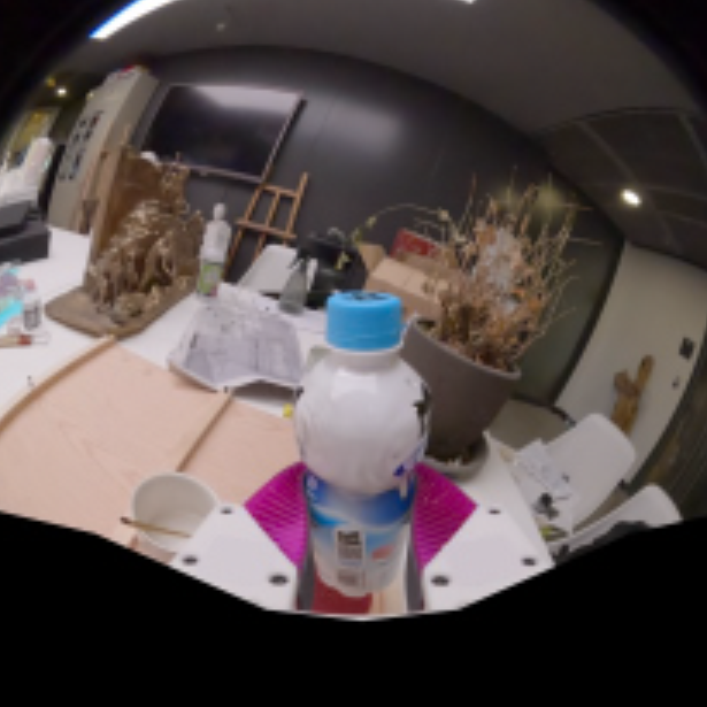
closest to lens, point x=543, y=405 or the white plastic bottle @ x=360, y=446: white plastic bottle @ x=360, y=446
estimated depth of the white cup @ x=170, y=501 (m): 0.2
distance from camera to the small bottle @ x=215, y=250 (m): 0.7
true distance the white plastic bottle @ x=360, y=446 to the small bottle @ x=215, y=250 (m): 0.8
